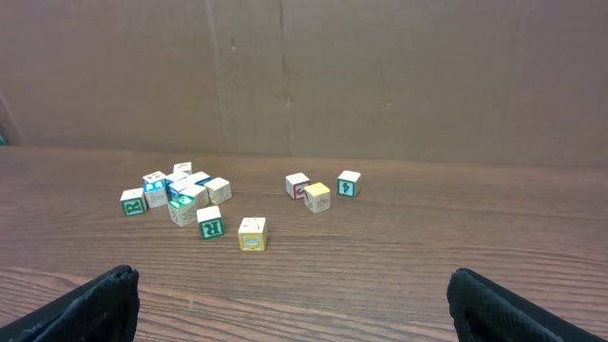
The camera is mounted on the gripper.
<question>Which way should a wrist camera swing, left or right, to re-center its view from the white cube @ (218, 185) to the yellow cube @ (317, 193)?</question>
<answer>right</answer>
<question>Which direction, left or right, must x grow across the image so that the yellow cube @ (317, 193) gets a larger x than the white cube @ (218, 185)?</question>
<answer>right</answer>
